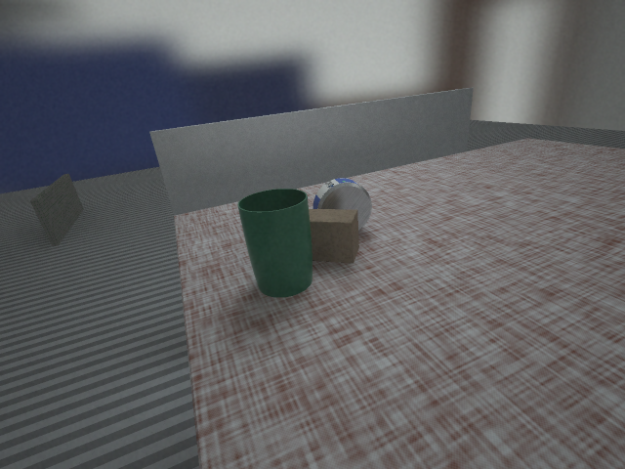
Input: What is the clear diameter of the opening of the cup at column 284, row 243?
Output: About 3 inches
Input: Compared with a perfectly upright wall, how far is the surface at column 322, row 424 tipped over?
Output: About 90°
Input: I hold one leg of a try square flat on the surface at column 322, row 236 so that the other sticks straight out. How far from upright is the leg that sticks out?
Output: About 90°
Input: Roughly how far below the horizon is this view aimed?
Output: About 25°
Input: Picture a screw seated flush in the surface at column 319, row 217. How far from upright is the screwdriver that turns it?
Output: About 2°
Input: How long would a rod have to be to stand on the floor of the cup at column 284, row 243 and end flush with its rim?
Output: About 4 inches
